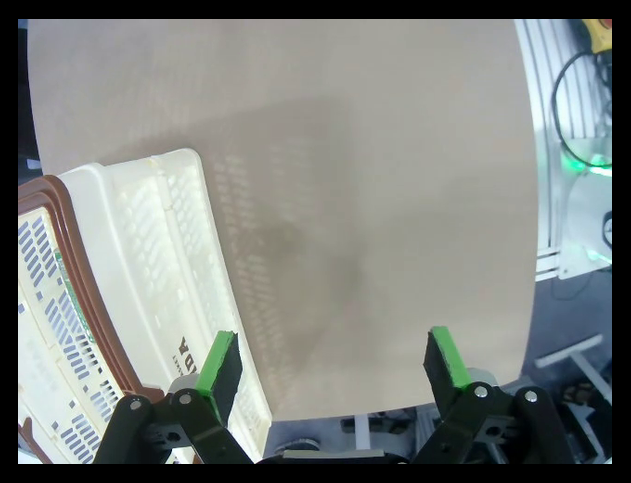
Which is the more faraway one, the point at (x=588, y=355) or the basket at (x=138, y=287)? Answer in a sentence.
Given the point at (x=588, y=355) and the basket at (x=138, y=287), the farther one from the lens is the point at (x=588, y=355).

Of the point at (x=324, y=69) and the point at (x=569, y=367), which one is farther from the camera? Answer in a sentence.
Checking the point at (x=569, y=367) against the point at (x=324, y=69), the farther from the camera turns out to be the point at (x=569, y=367).

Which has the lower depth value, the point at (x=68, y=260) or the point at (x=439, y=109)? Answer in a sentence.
Of the point at (x=68, y=260) and the point at (x=439, y=109), nearest the camera position is the point at (x=68, y=260).

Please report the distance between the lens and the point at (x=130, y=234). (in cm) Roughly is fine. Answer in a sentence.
From the lens, the point at (x=130, y=234) is about 20 centimeters away.

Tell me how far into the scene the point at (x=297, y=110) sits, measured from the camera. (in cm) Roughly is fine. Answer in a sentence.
The point at (x=297, y=110) has a depth from the camera of 30 centimeters.

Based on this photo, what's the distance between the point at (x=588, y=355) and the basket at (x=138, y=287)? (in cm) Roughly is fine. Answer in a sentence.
The point at (x=588, y=355) and the basket at (x=138, y=287) sit about 214 centimeters from each other.

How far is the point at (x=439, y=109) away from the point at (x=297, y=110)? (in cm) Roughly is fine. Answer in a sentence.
The actual distance between the point at (x=439, y=109) and the point at (x=297, y=110) is close to 14 centimeters.

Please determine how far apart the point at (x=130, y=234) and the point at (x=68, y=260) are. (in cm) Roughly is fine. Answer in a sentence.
The segment joining the point at (x=130, y=234) and the point at (x=68, y=260) has a length of 6 centimeters.

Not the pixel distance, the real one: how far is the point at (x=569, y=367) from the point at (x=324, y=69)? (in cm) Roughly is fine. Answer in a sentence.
Measured in 3D, the distance from the point at (x=569, y=367) to the point at (x=324, y=69) is 200 centimeters.

